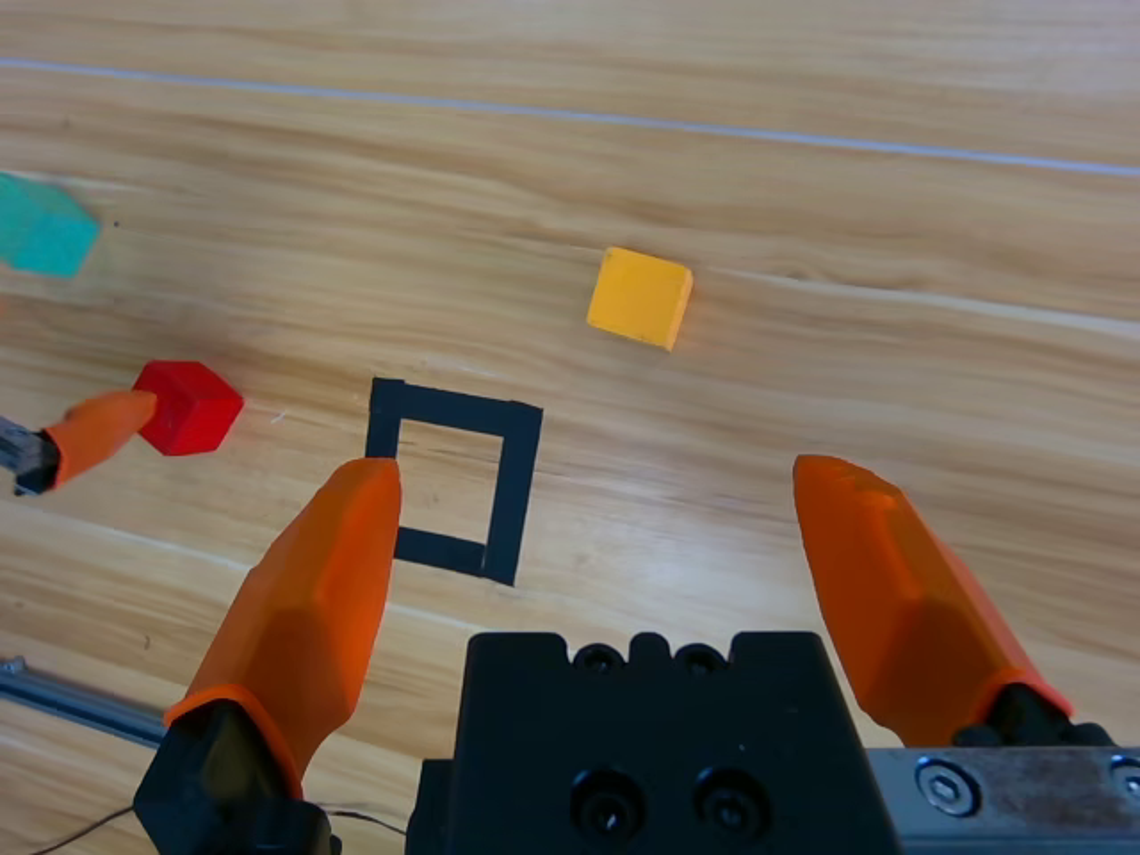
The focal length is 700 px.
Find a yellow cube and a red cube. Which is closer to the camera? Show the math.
Yellow cube: pixel (642, 294), depth: about 32.6 cm
Red cube: pixel (186, 408), depth: about 38.5 cm
Depths: 32.6 < 38.5
Closer: yellow cube
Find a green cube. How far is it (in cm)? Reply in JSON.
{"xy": [47, 227], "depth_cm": 40.6}
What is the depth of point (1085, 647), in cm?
33.5
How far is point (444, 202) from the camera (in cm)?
38.3
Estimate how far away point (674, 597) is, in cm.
37.7
